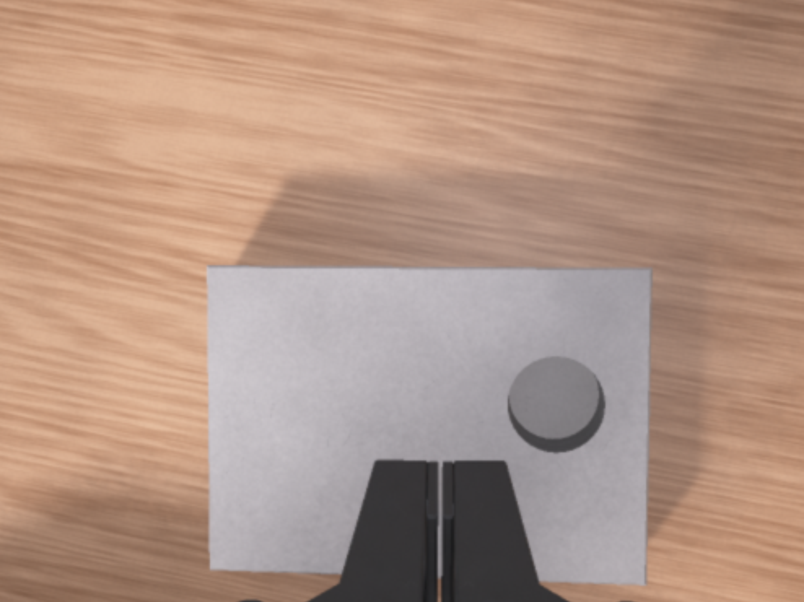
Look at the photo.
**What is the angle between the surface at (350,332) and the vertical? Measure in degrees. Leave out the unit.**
90

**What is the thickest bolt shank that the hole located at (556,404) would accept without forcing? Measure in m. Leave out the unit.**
0.02

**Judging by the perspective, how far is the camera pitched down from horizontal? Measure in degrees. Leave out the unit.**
82

